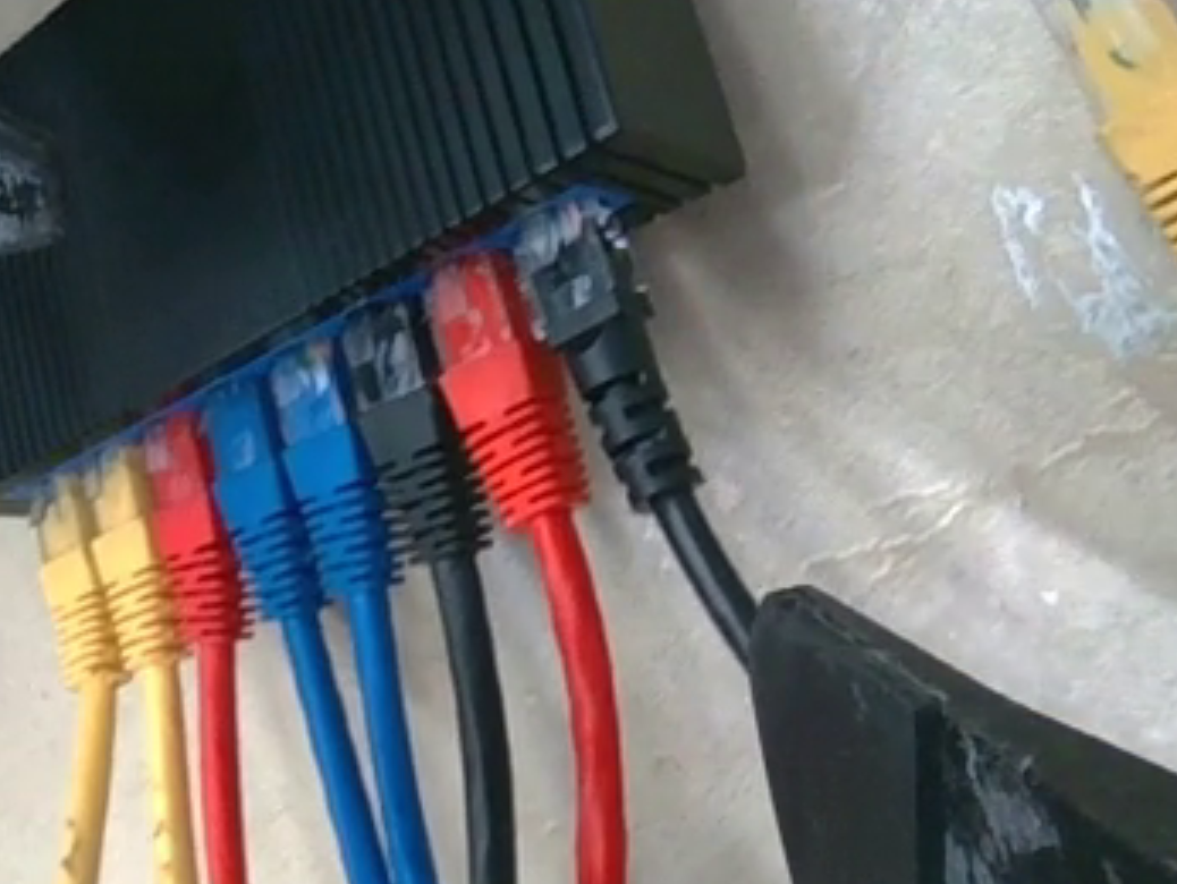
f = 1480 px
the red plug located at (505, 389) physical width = 0.6 in
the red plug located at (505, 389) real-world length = 1.3 in
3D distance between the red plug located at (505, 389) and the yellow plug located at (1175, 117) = 3.0 in
